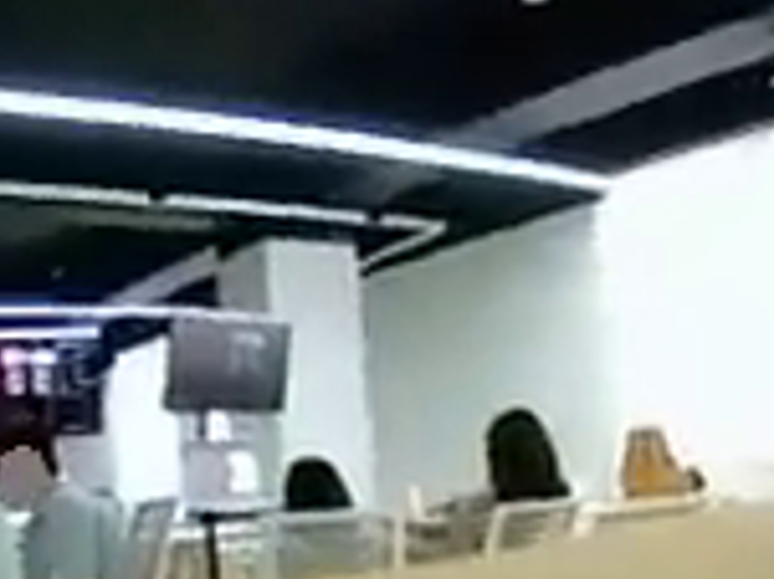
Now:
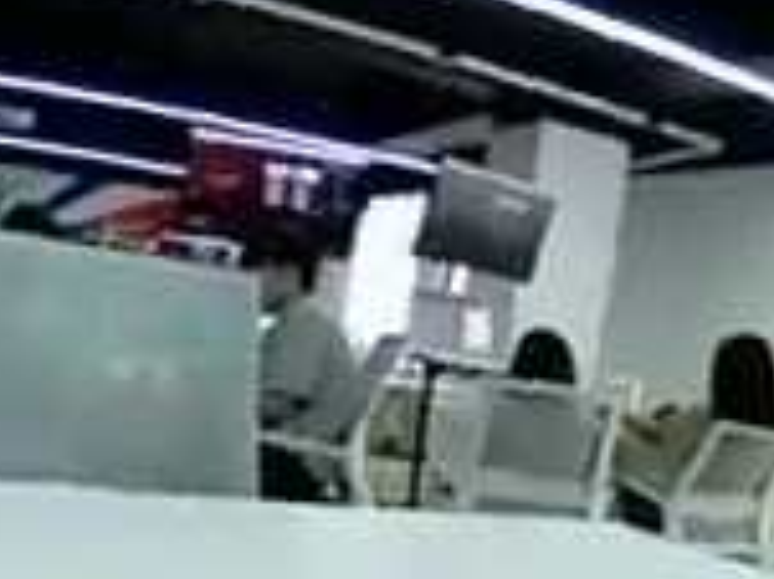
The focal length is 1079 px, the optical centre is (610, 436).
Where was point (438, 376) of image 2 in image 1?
[218, 524]
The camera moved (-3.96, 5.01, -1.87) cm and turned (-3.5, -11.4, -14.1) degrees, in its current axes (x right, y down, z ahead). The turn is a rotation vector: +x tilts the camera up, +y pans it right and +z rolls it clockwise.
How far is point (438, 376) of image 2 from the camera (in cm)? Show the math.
Same point in image 1: (218, 524)
Lens distortion: too large to triangulate
Estimated depth ≈ 398.9 cm
